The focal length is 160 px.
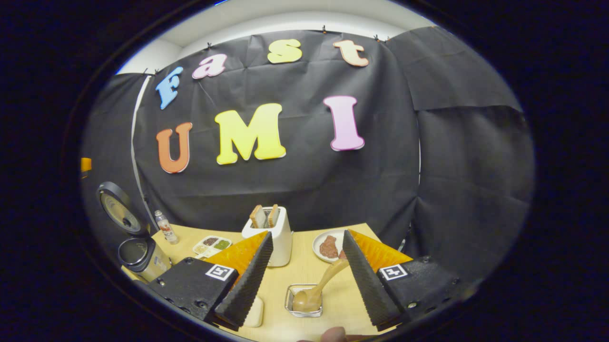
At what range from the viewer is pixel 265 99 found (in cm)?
68.1

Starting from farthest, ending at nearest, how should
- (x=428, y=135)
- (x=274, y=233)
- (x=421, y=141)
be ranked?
(x=421, y=141) > (x=428, y=135) > (x=274, y=233)

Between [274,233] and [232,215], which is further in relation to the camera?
[232,215]

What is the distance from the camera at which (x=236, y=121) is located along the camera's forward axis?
2.245 feet

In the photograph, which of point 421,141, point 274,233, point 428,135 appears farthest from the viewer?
point 421,141

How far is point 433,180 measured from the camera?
636 millimetres

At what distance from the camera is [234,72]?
62.4cm

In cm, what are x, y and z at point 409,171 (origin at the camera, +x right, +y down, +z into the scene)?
(60.3, -1.8, 74.9)

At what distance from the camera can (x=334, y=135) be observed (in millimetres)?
713

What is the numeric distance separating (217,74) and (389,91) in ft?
3.41

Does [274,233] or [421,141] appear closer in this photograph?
[274,233]

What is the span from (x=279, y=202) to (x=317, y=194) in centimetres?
19.2

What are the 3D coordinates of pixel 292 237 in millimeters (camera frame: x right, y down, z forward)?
(-57, 308, 599)

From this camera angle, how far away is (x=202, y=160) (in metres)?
0.67

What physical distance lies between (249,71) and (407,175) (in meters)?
1.14

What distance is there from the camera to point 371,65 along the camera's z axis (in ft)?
2.16

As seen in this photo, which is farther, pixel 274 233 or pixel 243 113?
pixel 243 113

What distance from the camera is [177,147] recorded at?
635 millimetres

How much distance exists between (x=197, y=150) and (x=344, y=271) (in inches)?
35.39

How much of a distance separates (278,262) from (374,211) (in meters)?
0.60

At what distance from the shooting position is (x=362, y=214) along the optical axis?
2.540ft

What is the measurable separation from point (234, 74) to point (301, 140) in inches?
24.37

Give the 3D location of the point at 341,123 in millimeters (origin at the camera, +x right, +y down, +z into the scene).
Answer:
(173, -283, 703)
